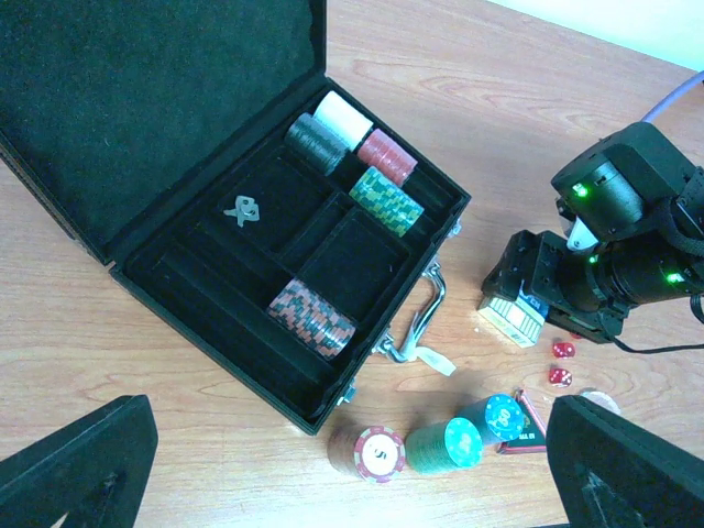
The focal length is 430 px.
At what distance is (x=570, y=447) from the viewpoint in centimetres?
8.7

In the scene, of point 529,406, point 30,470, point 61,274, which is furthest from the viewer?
point 529,406

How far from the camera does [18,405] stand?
30.2cm

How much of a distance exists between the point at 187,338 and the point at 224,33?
9.24 inches

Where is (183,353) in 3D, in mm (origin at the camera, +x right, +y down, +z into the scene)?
(-135, 72, 351)

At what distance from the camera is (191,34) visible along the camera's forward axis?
29.4cm

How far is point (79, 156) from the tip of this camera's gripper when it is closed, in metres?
0.262

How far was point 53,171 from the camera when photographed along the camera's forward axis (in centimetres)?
25.6

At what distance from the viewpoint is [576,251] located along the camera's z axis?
1.250 feet

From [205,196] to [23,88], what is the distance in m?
0.155

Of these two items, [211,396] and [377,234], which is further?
[377,234]

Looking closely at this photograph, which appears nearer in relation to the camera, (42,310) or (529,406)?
(42,310)

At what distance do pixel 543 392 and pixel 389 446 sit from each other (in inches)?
8.92

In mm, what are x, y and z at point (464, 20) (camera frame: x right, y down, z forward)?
(171, -359, 622)

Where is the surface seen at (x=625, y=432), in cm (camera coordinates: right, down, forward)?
(4.7, 2.8, 7.2)

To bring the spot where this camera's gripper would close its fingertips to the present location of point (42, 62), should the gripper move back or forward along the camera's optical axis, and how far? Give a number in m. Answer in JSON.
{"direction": "forward", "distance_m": 0.126}

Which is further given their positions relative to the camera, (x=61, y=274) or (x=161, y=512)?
(x=61, y=274)

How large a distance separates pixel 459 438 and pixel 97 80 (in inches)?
14.08

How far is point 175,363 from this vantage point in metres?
0.347

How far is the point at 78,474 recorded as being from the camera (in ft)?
0.226

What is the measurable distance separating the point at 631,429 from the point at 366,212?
0.355 metres

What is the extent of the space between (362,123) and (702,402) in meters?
0.536

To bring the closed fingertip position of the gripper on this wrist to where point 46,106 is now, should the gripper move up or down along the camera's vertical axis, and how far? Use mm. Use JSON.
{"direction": "up", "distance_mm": 122}

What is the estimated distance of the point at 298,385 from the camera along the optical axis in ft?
1.177

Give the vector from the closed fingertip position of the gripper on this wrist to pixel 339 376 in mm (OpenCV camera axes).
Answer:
(-8, 59, 269)

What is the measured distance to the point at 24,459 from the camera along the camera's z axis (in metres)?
0.063

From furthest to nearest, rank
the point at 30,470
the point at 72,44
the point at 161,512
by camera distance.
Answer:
1. the point at 161,512
2. the point at 72,44
3. the point at 30,470
